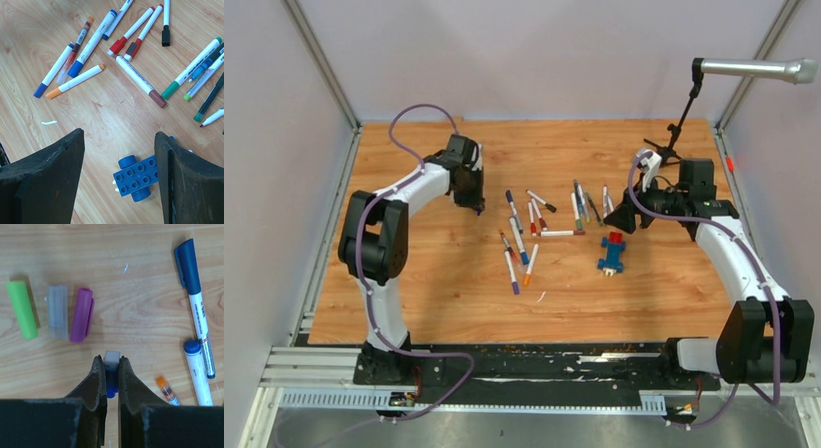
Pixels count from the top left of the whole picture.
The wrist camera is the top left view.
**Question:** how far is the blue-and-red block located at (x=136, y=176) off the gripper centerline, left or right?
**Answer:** Right: 0.019 meters

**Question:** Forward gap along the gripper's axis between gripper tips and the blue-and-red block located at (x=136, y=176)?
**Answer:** 0.017 meters

